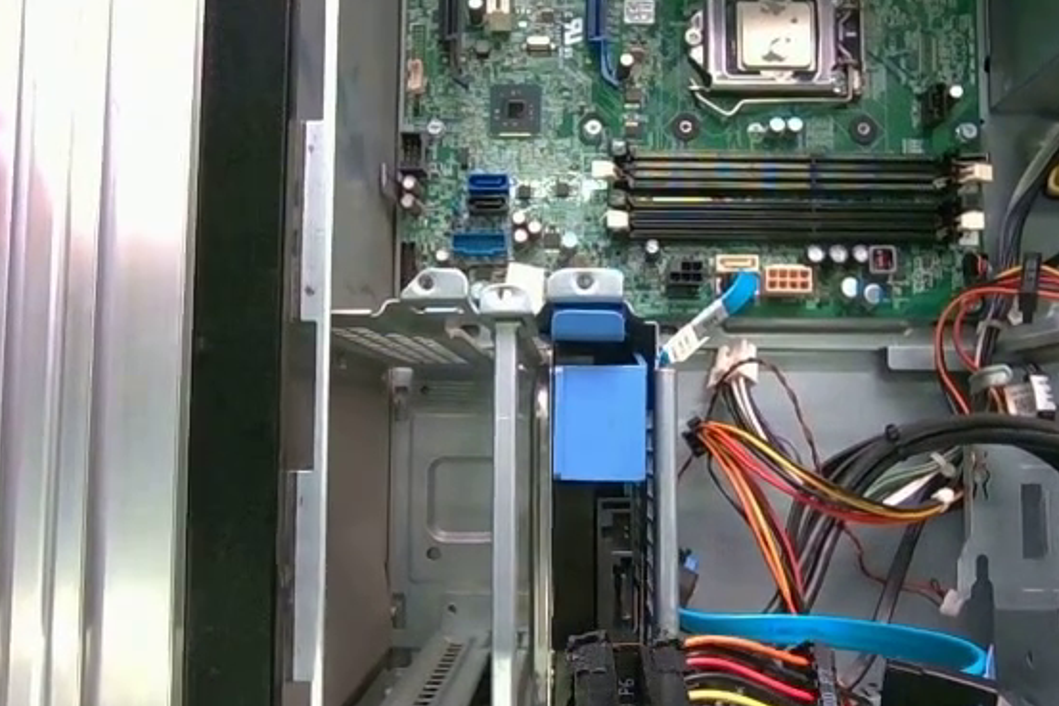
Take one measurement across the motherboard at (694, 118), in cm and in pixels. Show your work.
Actual size ≈ 24.7 cm
Endpoints: (403, 118), (979, 118)
Size in the image = 979 − 403 = 576 px
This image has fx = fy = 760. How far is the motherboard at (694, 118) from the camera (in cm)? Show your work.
Distance from the camera = focal length × actual size ÷ size in the image = 760 × 24.7 ÷ 576 = 32.6 cm
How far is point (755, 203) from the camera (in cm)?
31.5
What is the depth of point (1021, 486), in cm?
27.0
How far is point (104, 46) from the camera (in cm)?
34.3
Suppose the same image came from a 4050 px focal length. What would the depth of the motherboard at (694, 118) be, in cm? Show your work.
Distance from the camera = focal length × actual size ÷ size in the image = 4050 × 24.7 ÷ 576 = 173.7 cm
